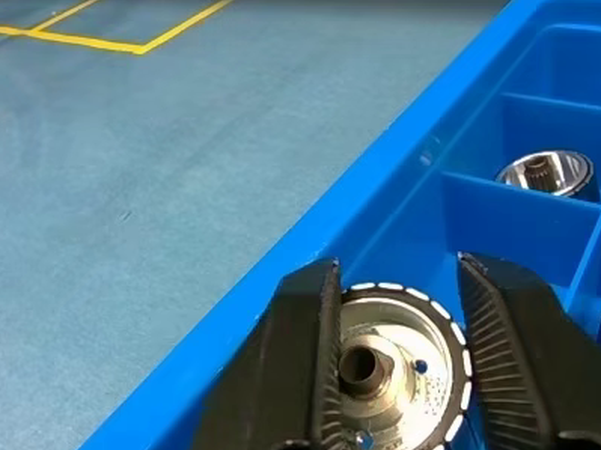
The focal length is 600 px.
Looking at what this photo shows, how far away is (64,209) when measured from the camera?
0.389 m

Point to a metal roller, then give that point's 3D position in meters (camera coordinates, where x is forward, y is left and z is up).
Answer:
(396,407), at (0.094, -0.015, -0.029)

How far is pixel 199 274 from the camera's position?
312 mm

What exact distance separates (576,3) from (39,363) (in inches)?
11.09

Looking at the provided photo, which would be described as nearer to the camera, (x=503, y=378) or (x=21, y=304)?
(x=503, y=378)

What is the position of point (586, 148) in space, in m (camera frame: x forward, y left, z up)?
(0.204, -0.102, 0.027)

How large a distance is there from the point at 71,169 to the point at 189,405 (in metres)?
0.348

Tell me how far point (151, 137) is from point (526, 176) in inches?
12.20

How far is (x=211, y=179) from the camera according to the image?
38.1 centimetres

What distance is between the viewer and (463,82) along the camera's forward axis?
193mm

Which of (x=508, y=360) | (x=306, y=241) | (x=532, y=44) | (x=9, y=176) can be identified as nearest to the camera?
(x=508, y=360)

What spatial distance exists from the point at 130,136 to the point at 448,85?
12.34 inches

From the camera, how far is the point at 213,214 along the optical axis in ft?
1.152

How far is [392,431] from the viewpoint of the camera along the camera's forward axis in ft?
0.305

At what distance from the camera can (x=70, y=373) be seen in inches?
11.03

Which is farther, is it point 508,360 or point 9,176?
point 9,176

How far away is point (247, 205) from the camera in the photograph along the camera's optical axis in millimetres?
351

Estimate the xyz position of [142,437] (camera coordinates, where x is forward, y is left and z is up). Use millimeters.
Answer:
(116, 29, -40)
